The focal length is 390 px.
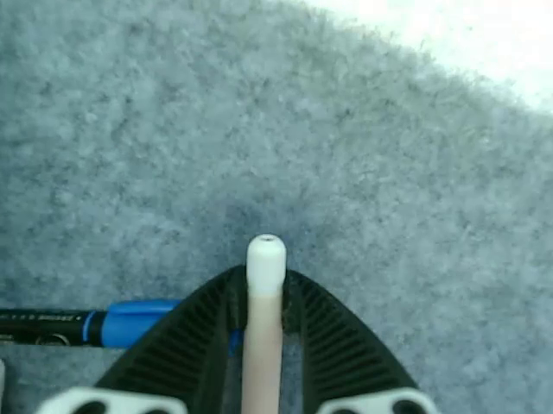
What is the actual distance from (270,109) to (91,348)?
10.0cm

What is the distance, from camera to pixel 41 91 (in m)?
0.105

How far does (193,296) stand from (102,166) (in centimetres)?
4.5

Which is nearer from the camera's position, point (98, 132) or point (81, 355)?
point (98, 132)

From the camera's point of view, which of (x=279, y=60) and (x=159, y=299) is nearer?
(x=279, y=60)

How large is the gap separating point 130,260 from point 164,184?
0.091 feet

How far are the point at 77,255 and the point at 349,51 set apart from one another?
0.329 ft

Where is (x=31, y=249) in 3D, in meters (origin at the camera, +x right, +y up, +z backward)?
(-0.079, -0.013, -0.121)

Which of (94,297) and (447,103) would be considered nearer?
(447,103)

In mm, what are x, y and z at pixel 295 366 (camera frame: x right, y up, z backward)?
(3, -53, -130)

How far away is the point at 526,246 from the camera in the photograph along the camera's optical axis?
0.118 meters

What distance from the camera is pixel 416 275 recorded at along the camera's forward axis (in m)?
0.122

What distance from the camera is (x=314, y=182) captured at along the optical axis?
0.370 ft

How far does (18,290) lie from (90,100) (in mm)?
68

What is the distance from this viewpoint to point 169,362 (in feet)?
0.279

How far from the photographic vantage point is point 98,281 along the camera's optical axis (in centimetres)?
12.4

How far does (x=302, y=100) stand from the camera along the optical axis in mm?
105

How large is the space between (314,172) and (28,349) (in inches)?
4.53

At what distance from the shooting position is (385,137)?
10.8 centimetres

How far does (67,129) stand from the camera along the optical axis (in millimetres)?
108

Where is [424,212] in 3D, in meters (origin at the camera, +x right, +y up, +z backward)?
(0.041, -0.002, -0.115)
